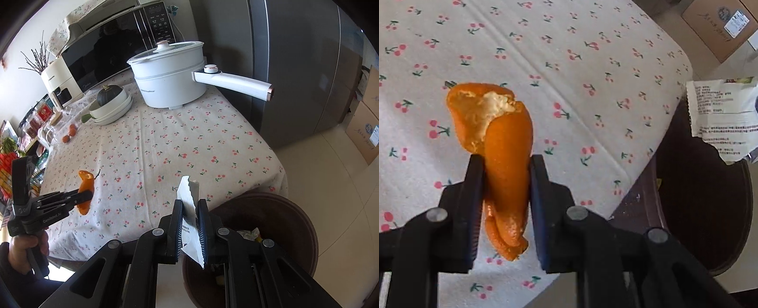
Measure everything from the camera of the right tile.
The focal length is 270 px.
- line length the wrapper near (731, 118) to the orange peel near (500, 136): 191 millimetres.
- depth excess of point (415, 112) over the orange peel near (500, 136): 55 millimetres.
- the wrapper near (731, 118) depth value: 197 millimetres.
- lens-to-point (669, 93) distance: 297 millimetres.
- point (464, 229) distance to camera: 74 millimetres.
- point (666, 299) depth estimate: 57 millimetres.
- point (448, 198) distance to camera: 86 millimetres.
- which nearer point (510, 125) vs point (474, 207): Point (474, 207).
